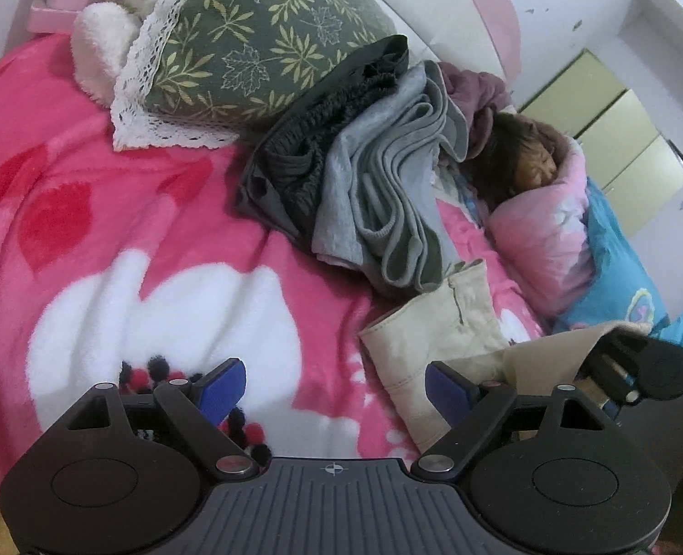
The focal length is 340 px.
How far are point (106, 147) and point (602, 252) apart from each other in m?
0.810

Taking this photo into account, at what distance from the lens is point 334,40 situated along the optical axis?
22.4 centimetres

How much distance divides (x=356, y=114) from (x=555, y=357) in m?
0.231

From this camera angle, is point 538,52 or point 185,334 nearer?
point 185,334

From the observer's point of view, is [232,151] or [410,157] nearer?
[232,151]

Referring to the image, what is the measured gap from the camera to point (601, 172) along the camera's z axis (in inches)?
62.30

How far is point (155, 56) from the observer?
0.170 metres

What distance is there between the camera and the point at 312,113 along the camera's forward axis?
0.233m

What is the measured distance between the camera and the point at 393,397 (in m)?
0.209

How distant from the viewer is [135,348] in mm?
128

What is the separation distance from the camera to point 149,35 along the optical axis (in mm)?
163

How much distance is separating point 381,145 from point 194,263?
0.169 m

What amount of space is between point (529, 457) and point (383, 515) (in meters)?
0.035

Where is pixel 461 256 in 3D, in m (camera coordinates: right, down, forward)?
(0.188, -0.034, 0.516)

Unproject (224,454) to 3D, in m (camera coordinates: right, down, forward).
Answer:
(-0.025, 0.038, 0.062)

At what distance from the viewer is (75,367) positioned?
0.101 m

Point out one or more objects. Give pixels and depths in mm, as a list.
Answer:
- pink blanket [106,241]: 142 mm
- green leaf-print pillow [252,54]: 190 mm
- person [530,163]: 675 mm
- trousers [435,332]: 262 mm
- grey garment [389,213]: 238 mm

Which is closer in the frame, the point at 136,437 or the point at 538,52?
the point at 136,437
